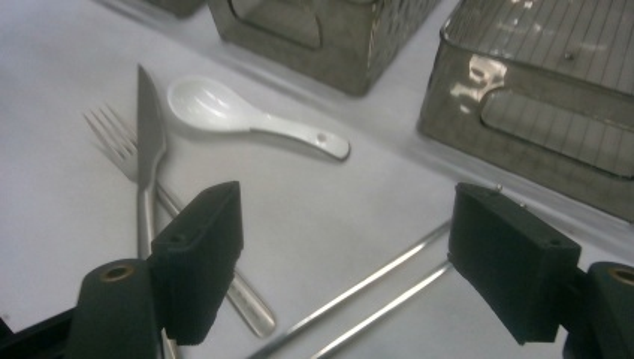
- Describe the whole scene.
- Several pieces of cutlery lie on a pale surface, with metal baskets along the top of the view. A fork and a knife cross each other on the left, near a white spoon, and a pair of thin metal sticks lies toward the lower right. Dark gripper fingers reach in from the bottom corners.
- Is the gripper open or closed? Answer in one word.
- Open
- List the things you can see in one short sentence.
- I can see a fork, a knife, a white spoon, two thin metal sticks, metal baskets and dark gripper fingers.
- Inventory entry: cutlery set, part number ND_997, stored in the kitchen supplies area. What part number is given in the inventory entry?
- The part number is ND_997.
- Please determine how far apart the surface at (x=156, y=274) and the spoon at (x=247, y=115) are. (in cm) Roughly is fine. Reply in plain English.
- Best guess: 20 cm.
- Give the depth of the spoon at (x=247, y=115) relative to the camera. (in cm) Roughly is fine. Reply in plain English.
- The depth is 24 cm.
